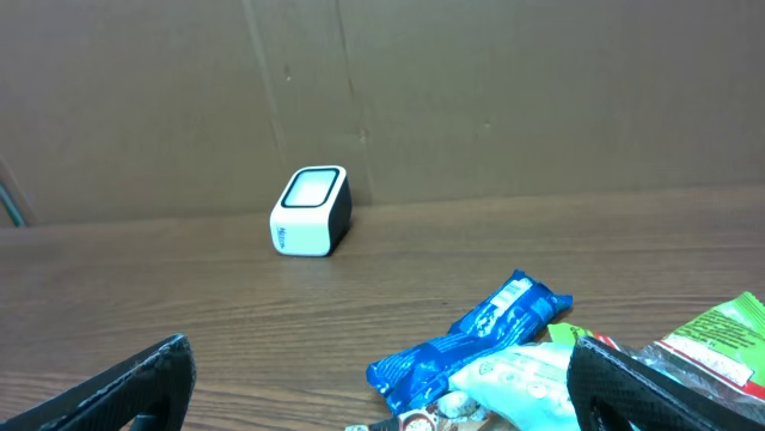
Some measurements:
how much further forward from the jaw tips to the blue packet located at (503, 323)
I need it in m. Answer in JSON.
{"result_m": 0.188}
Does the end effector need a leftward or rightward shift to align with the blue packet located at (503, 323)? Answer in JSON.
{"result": "right"}
